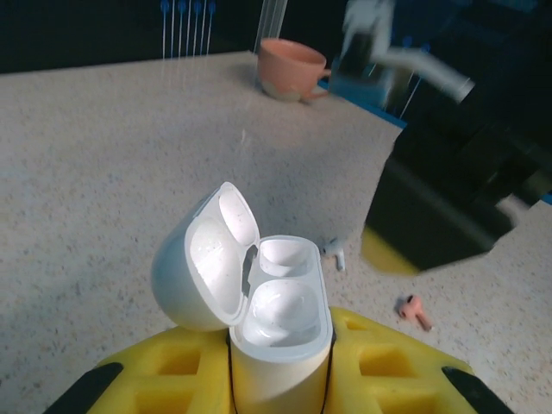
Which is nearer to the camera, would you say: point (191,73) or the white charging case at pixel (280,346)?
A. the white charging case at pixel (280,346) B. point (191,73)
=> A.
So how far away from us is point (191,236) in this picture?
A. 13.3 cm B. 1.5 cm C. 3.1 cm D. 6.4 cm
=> D.
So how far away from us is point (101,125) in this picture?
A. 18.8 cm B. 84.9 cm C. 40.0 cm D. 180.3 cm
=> C.
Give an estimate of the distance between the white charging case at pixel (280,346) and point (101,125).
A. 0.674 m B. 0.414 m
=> B.
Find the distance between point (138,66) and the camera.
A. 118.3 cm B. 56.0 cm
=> B.
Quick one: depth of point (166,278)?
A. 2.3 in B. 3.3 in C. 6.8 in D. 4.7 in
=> A.
